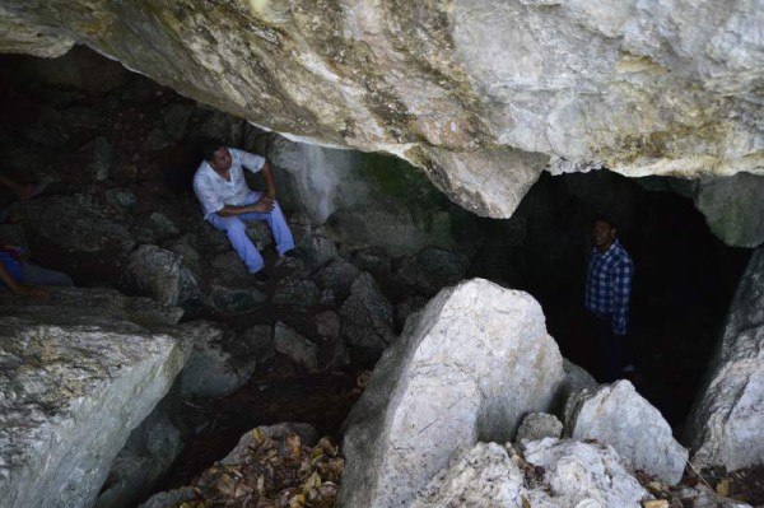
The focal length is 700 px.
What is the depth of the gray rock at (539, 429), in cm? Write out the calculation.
Edges: (515, 434), (563, 426)
Physical size ≈ 32.2 cm
Size in pixels = √((563 - 515)² + (434 - 426)²) = 49 px
Depth = focal length · physical size / size in pixels = 700 · 32.2 / 49 = 460.0 cm
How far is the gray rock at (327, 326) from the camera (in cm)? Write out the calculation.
Edges: (326, 310), (326, 338)
Physical size ≈ 32.3 cm
Size in pixels = 338 - 310 = 28 px
Depth = focal length · physical size / size in pixels = 700 · 32.3 / 28 = 807.5 cm
